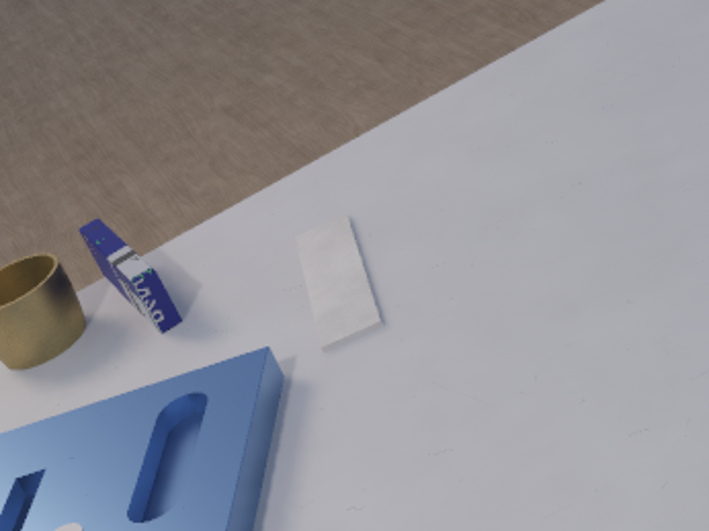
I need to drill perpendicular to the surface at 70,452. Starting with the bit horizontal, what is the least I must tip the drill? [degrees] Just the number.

90

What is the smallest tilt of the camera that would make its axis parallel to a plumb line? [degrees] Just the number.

64

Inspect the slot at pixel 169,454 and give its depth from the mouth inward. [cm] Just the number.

1

